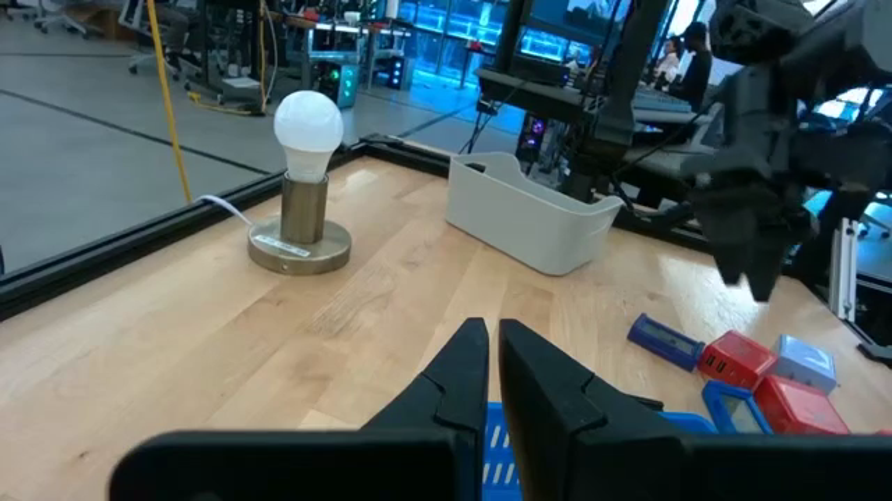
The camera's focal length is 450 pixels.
Which gripper side, right or left, should face the lamp bulb for a sideways push, as the camera sees it?

left

Would a small leftward step of the gripper, as seen by the wrist camera, shrink its side-to-side gap to the lamp bulb?

yes

In a left-to-right scan of the image, is the red block near [735, 362] met before or after the midpoint?

after

